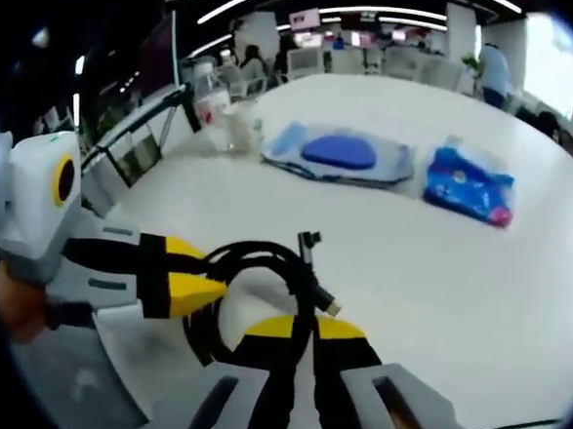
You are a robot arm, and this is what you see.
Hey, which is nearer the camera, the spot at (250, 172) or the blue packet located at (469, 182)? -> blue packet located at (469, 182)
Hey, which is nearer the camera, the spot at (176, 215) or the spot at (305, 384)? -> spot at (305, 384)
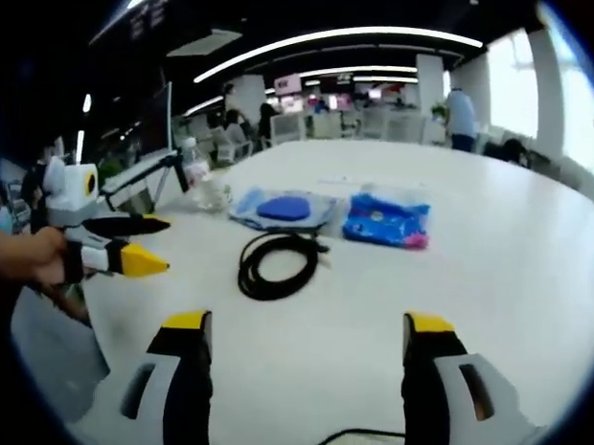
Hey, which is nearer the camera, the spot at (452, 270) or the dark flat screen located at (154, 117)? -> spot at (452, 270)
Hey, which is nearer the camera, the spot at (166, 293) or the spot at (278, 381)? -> spot at (278, 381)
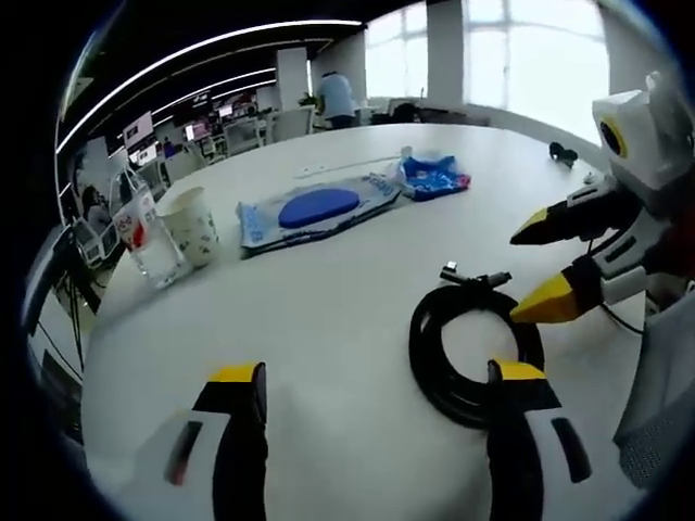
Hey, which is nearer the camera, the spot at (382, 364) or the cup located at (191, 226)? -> spot at (382, 364)
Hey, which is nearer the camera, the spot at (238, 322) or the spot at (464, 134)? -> spot at (238, 322)
